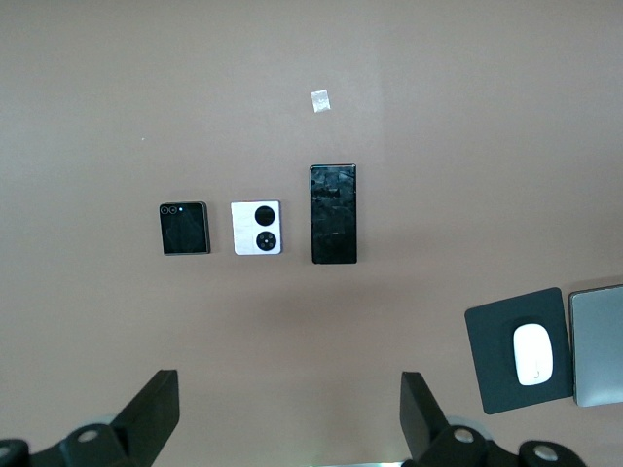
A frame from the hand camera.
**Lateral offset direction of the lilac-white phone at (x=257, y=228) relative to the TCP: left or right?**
Left

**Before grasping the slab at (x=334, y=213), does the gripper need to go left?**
Nope

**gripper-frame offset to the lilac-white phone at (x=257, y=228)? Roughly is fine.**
Left 8 centimeters; up 4 centimeters; forward 44 centimeters

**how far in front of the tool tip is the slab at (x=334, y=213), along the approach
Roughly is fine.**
43 centimeters

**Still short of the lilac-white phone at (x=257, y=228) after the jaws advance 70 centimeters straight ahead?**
Nope

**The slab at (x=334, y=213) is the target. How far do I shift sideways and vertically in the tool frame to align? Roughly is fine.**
Right 4 centimeters; up 6 centimeters

